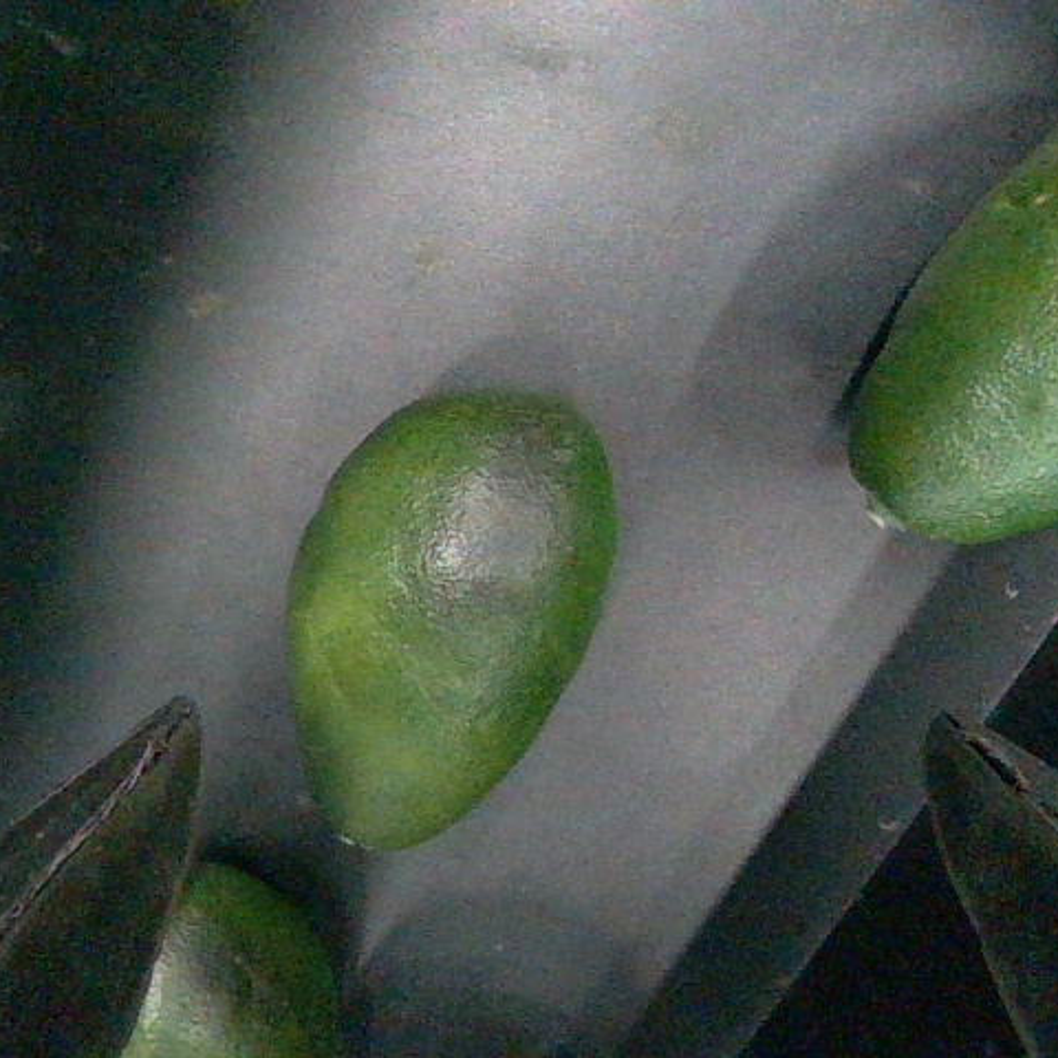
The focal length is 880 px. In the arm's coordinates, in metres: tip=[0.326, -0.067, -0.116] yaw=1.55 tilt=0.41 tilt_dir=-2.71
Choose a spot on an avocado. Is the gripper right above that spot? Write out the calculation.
Avocado: at (452, 609)
Going straight down, the gripper lands at: (588, 629)
Error right in the image: about -0.021 m
Error up in the image: about 0.005 m
Image right, in the arm's axes = (cos(yaw), sin(yaw)) = (cos(1.55), sin(1.55)) = (0.021, 1.000)
Image up, in the arm's axes = (-sin(yaw), cos(yaw)) = (-1.000, 0.021)
Move = error right * image right + error up * image up = -0.021 * (0.021, 1.000) + 0.005 * (-1.000, 0.021) = (-0.005, -0.021) m
Goal = tip + move = (0.326, -0.067) + (-0.005, -0.021) = (0.321, -0.088) m
Length of the move = sqrt((-0.005)^2 + (-0.021)^2) = 0.022 m
Lined up (within 0.02 m)? 0.022 >= 0.02, so no
